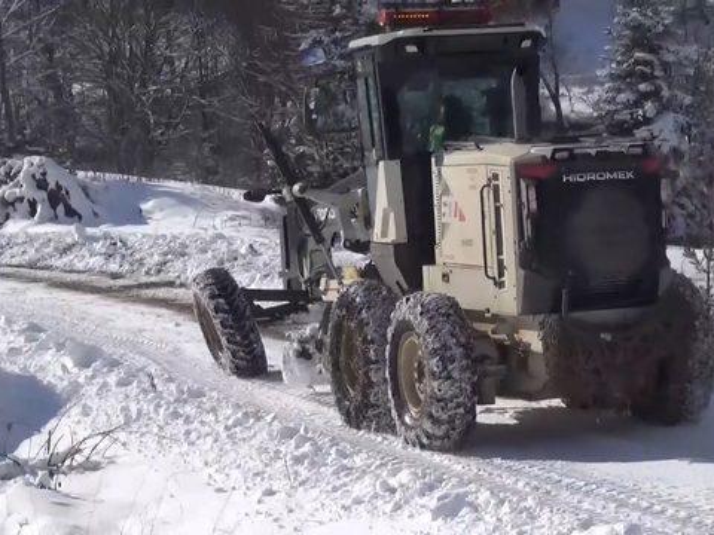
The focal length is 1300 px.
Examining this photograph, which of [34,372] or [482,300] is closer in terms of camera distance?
[482,300]

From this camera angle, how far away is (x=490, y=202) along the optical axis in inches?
333

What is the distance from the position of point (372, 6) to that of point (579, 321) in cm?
2430

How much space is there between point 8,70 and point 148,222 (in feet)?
71.8

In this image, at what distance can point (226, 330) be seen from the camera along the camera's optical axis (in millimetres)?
11343

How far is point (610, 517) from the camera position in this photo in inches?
269

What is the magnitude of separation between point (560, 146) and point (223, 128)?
137ft

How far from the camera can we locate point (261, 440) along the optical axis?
28.9 feet

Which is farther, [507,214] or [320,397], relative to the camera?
[320,397]

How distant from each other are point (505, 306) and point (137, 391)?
350cm

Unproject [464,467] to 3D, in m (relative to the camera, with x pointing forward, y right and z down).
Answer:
(8.01, 0.67, 1.23)

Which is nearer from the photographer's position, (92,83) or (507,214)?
(507,214)

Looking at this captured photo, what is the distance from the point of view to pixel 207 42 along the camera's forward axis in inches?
1919

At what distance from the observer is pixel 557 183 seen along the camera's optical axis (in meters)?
8.12

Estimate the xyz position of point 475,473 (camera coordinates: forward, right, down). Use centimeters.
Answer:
(786, 72, 125)

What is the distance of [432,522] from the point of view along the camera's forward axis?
683 cm

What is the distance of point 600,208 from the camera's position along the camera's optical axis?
828cm

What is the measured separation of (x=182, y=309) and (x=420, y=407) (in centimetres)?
715

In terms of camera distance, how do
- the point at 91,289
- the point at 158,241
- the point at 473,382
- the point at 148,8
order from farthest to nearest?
the point at 148,8, the point at 158,241, the point at 91,289, the point at 473,382

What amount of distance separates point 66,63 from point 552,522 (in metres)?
44.9

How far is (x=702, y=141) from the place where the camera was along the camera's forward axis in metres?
37.2

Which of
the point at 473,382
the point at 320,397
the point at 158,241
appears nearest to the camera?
the point at 473,382

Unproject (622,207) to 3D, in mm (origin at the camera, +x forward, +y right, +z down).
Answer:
(8314, 1703, -386)
